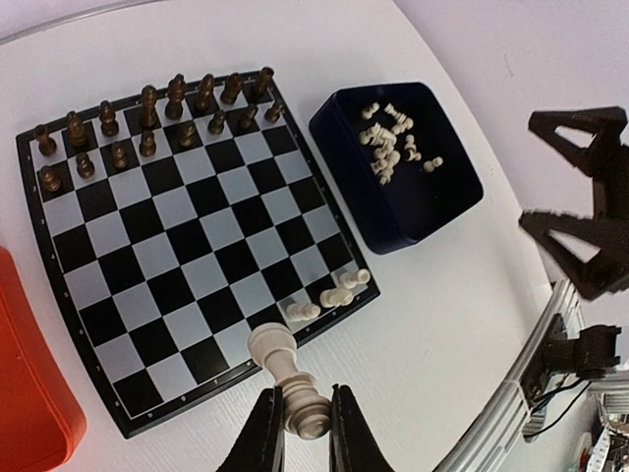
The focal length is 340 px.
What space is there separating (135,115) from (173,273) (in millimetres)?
153

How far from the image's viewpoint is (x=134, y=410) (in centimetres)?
21.4

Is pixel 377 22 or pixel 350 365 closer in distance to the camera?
pixel 350 365

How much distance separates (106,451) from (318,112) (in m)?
0.39

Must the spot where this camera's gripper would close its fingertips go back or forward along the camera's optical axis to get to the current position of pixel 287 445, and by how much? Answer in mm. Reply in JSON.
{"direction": "back", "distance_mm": 30}

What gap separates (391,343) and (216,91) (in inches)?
12.88

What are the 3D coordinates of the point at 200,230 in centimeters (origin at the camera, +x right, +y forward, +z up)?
(-8.9, 27.6, 0.0)

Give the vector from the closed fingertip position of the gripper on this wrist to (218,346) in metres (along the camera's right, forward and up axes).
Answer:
(-0.071, 0.165, -0.043)

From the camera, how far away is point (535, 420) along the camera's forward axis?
1.364 feet

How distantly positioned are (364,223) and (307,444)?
0.30 meters

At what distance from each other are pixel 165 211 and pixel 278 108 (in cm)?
15.2

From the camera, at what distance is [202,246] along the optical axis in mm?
273

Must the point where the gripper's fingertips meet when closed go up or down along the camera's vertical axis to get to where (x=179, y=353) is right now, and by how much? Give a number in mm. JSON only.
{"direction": "down", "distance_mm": 45}

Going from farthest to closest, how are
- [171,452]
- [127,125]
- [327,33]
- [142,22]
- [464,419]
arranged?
[327,33]
[464,419]
[142,22]
[127,125]
[171,452]

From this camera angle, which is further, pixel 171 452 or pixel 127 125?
pixel 127 125

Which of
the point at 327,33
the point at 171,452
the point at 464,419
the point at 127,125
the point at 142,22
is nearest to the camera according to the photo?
the point at 171,452

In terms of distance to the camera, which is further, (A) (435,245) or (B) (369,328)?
(A) (435,245)

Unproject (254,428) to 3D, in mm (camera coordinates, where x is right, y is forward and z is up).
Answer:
(-12, 68, -46)

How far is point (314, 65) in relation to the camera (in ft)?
1.33

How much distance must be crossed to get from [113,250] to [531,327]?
618 mm

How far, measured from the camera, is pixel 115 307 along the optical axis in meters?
0.23

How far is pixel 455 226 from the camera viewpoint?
0.44 m

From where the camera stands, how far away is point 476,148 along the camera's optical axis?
521 millimetres

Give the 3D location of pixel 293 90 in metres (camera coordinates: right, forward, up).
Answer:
(-0.014, 0.378, 0.167)

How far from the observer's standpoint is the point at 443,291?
400 mm

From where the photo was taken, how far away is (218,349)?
0.26 m

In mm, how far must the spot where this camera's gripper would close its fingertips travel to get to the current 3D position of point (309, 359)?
221
